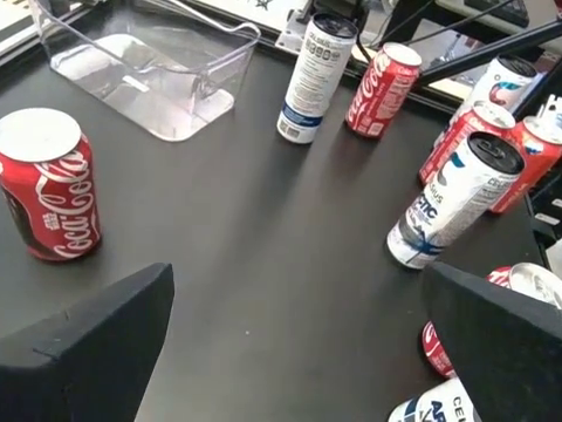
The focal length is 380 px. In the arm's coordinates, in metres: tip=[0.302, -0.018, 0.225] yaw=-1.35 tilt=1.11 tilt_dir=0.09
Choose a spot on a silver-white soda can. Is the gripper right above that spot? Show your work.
Silver-white soda can: pixel (330, 35)
Spot straight below the gripper: below the image
Error right in the image: about 0.072 m
Error up in the image: about 0.360 m
Image right, in the arm's axes = (cos(yaw), sin(yaw)) = (cos(-1.35), sin(-1.35)) = (0.219, -0.976)
Image up, in the arm's axes = (-sin(yaw), cos(yaw)) = (0.976, 0.219)
Move = error right * image right + error up * image up = 0.072 * (0.219, -0.976) + 0.360 * (0.976, 0.219) = (0.367, 0.009) m
Goal = tip + move = (0.302, -0.018) + (0.367, 0.009) = (0.669, -0.009) m
Length of the move = sqrt(0.367^2 + 0.009^2) = 0.367 m
Lined up (within 0.02 m)? 0.367 >= 0.02, so no
